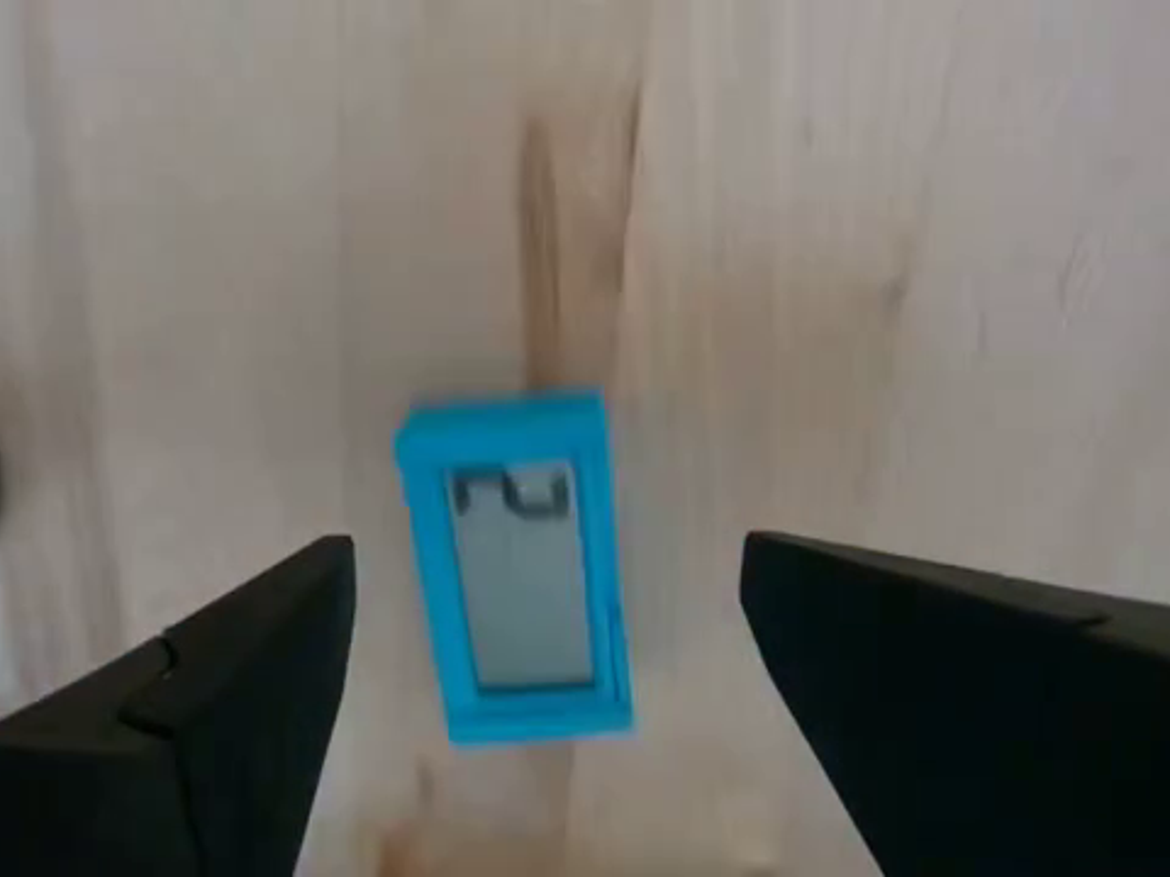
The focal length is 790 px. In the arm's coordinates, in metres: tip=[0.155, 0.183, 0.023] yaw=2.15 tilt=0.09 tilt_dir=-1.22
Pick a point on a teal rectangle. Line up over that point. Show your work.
Teal rectangle: pixel (517, 605)
Going straight down, the gripper lands at: (563, 501)
Error right in the image ≈ -0.007 m
Error up in the image ≈ -0.020 m
Image right, in the arm's axes = (cos(yaw), sin(yaw)) = (cos(2.15), sin(2.15)) = (-0.547, 0.837)
Image up, in the arm's axes = (-sin(yaw), cos(yaw)) = (-0.837, -0.547)
Move = error right · image right + error up · image up = -0.007 · (-0.547, 0.837) + (-0.020) · (-0.837, -0.547) = (0.021, 0.005) m
Goal = tip + move = (0.155, 0.183) + (0.021, 0.005) = (0.176, 0.188) m
Length of the move = √(0.021² + 0.005²) = 0.022 m
Lined up before the move (within 0.02 m)? 0.022 ≥ 0.02, so no
